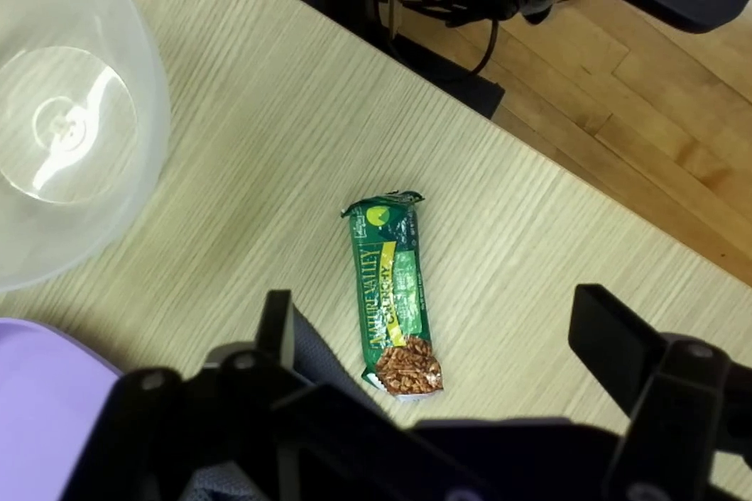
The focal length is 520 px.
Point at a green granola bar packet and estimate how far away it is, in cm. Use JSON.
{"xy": [401, 362], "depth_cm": 33.0}
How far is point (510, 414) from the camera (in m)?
0.35
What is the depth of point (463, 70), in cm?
100.9
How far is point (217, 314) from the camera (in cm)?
35.5
